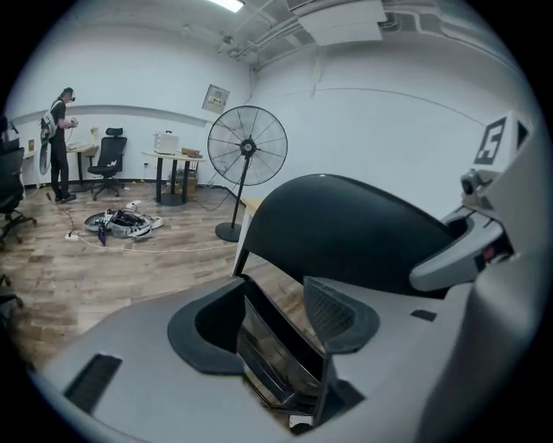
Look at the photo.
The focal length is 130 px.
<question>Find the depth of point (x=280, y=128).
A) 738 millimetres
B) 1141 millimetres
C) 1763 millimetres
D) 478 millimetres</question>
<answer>B</answer>
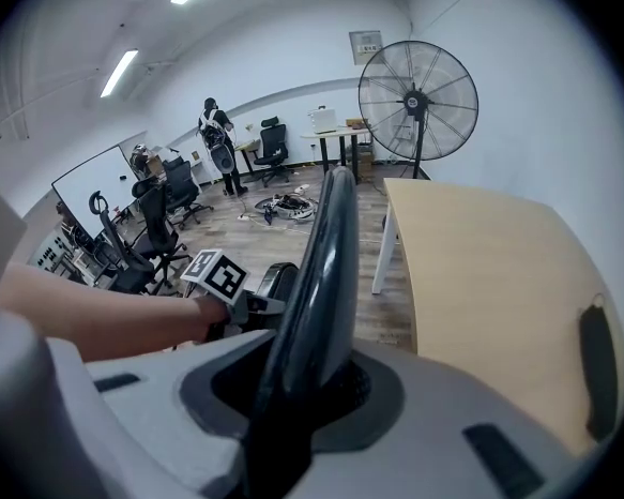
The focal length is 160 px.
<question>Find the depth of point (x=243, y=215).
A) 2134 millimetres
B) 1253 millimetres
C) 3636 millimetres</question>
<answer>A</answer>
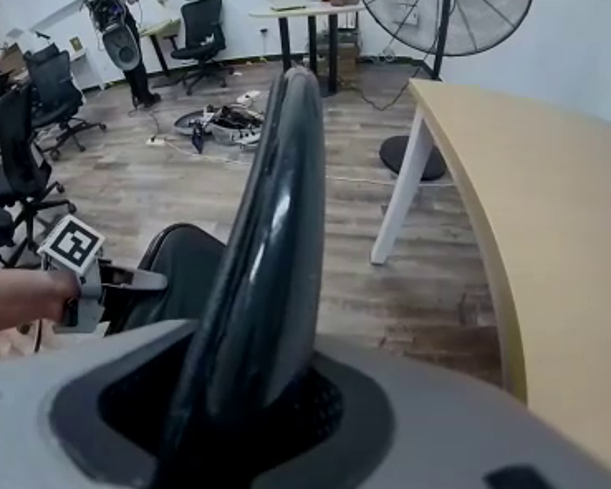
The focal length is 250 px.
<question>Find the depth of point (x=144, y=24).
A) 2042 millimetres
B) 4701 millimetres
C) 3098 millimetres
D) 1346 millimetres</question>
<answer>A</answer>
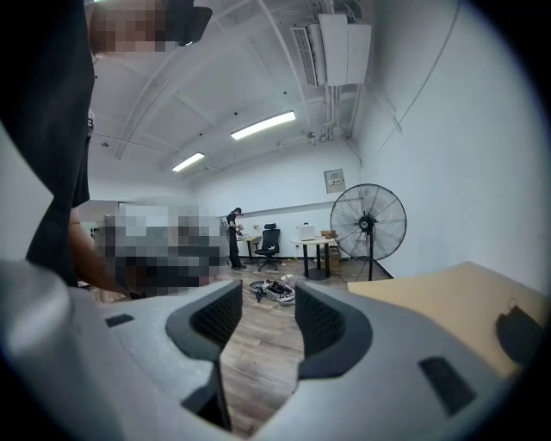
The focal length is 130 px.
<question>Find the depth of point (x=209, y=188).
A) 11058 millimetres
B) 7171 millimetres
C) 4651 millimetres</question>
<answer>C</answer>
